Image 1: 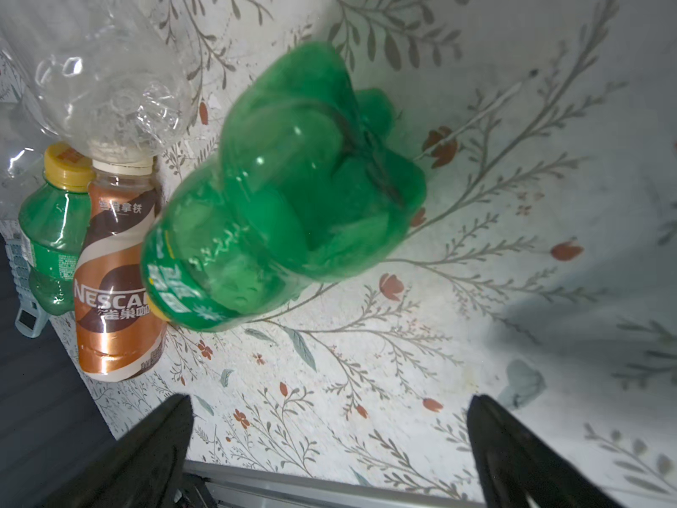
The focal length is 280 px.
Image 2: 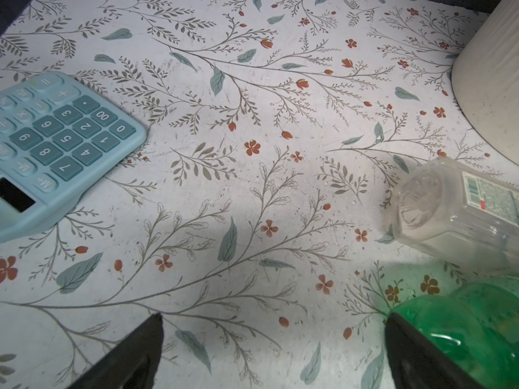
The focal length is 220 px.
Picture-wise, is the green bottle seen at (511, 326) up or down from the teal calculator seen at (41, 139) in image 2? Down.
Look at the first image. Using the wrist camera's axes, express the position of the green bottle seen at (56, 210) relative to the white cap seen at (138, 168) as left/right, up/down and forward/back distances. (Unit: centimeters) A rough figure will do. Left 7 cm, down 2 cm, forward 2 cm.
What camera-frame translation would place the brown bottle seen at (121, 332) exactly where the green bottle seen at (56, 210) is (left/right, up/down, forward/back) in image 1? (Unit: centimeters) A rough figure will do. Left 4 cm, up 8 cm, back 0 cm.
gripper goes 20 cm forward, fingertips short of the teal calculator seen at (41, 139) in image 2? No.
